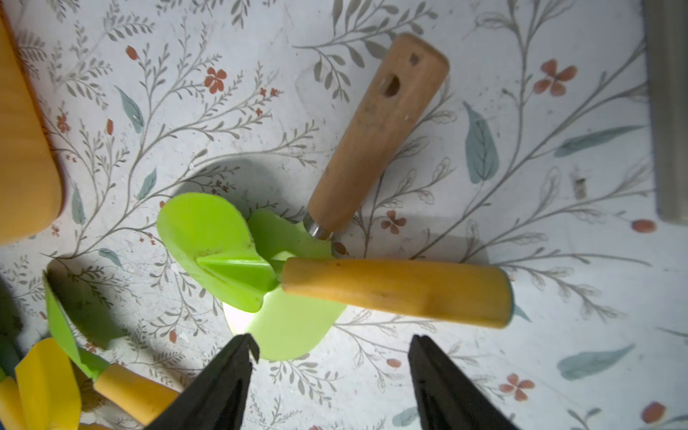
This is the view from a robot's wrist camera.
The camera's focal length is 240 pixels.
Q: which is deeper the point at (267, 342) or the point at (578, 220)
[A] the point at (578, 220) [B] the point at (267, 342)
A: B
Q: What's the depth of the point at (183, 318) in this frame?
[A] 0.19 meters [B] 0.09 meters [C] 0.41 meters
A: A
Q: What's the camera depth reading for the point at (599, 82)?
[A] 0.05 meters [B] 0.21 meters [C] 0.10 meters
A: C
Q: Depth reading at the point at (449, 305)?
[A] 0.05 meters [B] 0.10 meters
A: B
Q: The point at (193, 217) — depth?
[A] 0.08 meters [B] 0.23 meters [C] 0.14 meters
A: C
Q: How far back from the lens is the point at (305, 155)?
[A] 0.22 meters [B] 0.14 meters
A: B
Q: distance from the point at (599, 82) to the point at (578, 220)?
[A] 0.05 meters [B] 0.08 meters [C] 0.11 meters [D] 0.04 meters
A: A
